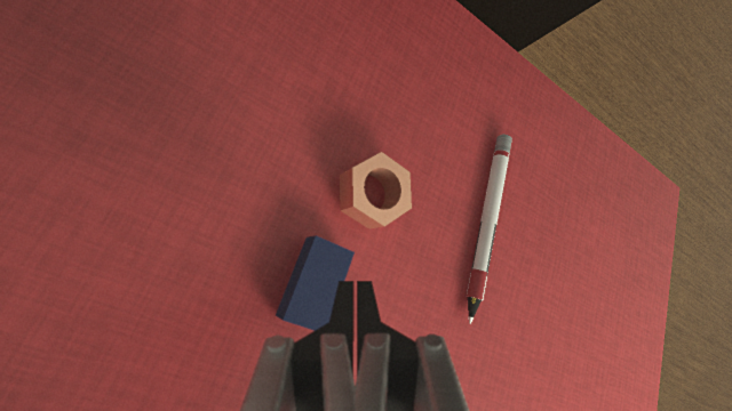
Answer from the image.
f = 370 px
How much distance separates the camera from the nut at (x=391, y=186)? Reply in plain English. Estimated at 19.4 cm.
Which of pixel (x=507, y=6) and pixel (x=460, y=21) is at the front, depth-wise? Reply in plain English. It looks like pixel (x=460, y=21) is nearer.
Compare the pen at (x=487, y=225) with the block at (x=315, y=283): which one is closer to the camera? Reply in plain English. The block, by the look of it.
